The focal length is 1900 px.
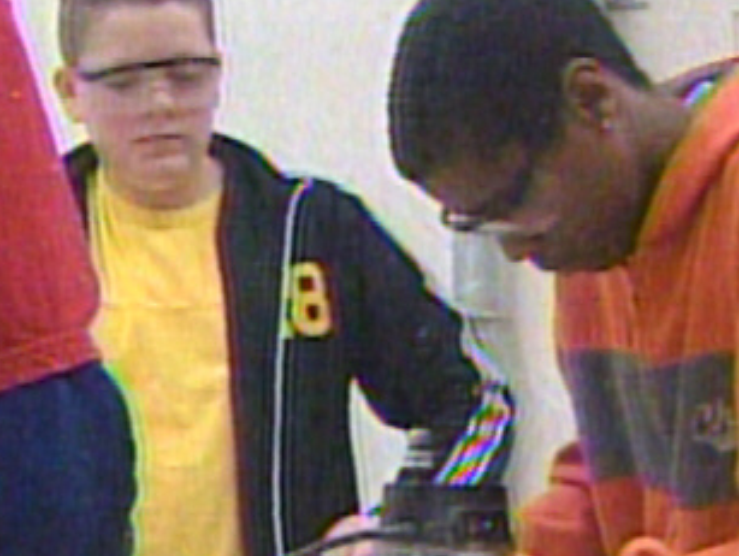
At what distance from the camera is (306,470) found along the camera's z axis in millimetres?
1509

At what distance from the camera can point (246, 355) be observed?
1.50m

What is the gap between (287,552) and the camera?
1.43 metres

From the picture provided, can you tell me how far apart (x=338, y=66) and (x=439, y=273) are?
72 cm

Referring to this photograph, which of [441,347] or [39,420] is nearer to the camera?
[39,420]

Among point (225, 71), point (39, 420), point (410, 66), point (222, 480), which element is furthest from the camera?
point (225, 71)

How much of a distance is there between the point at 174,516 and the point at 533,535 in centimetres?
32

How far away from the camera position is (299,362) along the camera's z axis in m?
1.53

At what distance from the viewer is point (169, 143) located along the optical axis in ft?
5.17

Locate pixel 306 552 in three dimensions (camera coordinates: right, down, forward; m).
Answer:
(-0.04, 0.19, 1.30)

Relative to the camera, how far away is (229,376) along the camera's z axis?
1.49 meters

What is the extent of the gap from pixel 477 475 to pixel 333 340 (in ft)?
1.12

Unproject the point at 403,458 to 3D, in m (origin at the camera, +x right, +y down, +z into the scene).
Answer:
(0.02, 0.13, 1.33)

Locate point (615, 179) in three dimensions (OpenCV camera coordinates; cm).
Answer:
(14, -6, 107)

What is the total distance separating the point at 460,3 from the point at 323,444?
54cm

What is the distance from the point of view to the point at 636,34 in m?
2.60

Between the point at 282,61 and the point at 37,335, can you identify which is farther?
the point at 282,61

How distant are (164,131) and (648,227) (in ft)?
2.05

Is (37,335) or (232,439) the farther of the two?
(232,439)

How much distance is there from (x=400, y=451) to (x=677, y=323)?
0.42m

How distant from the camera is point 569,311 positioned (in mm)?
1228

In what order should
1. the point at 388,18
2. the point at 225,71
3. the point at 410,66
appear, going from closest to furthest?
1. the point at 410,66
2. the point at 225,71
3. the point at 388,18

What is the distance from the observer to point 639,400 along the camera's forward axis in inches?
44.3
